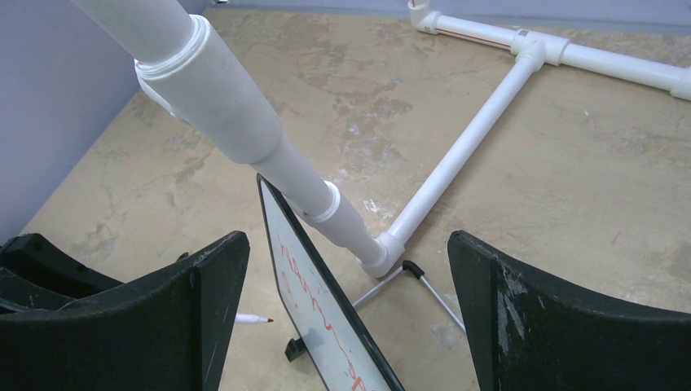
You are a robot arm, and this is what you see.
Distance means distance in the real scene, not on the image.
> Give an estimate of the distance between the spot at pixel (496, 74) and the spot at pixel (362, 184). Use a full sentence.
The Euclidean distance from the spot at pixel (496, 74) to the spot at pixel (362, 184) measures 9.6 in.
> Is the spot at pixel (496, 74) at less than 34 in from the camera?
Yep.
> What distance separates the spot at pixel (194, 327) from the camera? Use a full sentence.
The camera sees the spot at pixel (194, 327) at a depth of 3.8 in.
> What's the camera's distance to the spot at pixel (61, 306)? Use a full sentence.
The scene depth at the spot at pixel (61, 306) is 9.4 in.
> The spot at pixel (362, 184) and the spot at pixel (191, 297): which one is nearer to the camera? Use a full sentence.
Of the spot at pixel (362, 184) and the spot at pixel (191, 297), the lower depth value goes to the spot at pixel (191, 297).
> Measure how far the spot at pixel (275, 237) and the spot at pixel (194, 327) are from each other. Reply in plain English.
Straight-line distance, the spot at pixel (275, 237) to the spot at pixel (194, 327): 8.0 in.
